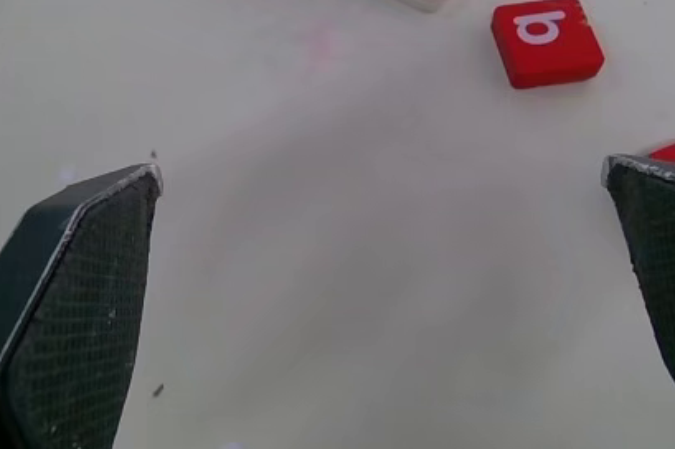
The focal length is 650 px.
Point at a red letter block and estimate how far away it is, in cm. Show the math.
Position in the image: (547, 40)
Edge pixels: (498, 49), (595, 35)
Apparent size = √((595 − 498)² + (49 − 35)²) = 98 px
Actual size ≈ 3.2 cm
Distance = focal length × actual size ÷ apparent size = 650 × 3.2 ÷ 98 = 21.2 cm
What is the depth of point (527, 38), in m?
0.220
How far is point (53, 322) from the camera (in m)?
0.065
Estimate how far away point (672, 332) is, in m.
0.084
